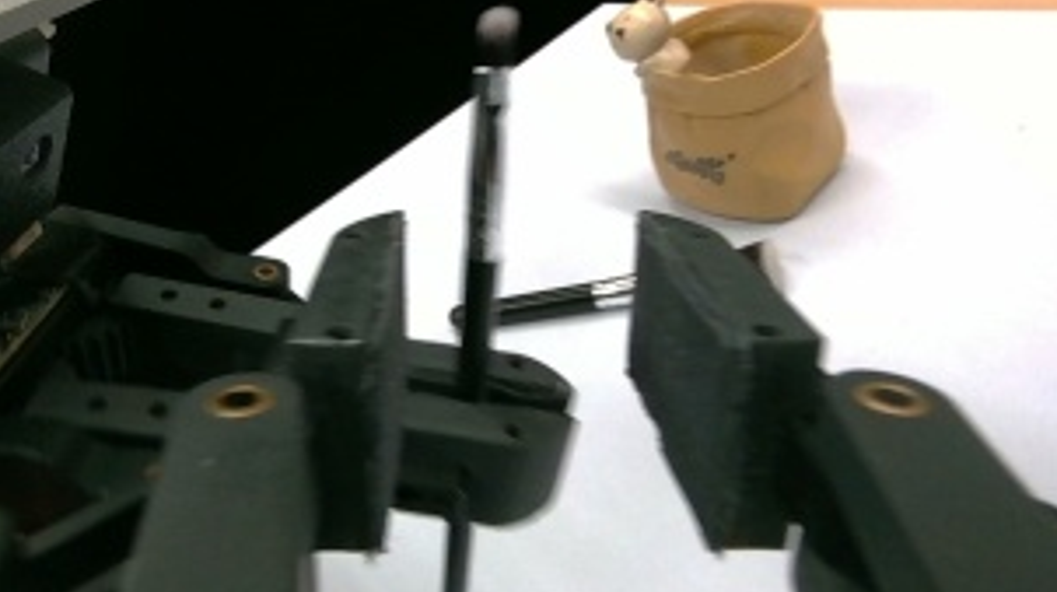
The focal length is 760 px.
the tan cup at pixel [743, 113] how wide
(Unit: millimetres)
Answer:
The breadth of the tan cup at pixel [743, 113] is about 76 millimetres.
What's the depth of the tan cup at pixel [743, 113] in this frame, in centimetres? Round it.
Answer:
From the viewpoint of this photo, the tan cup at pixel [743, 113] is 31 centimetres away.
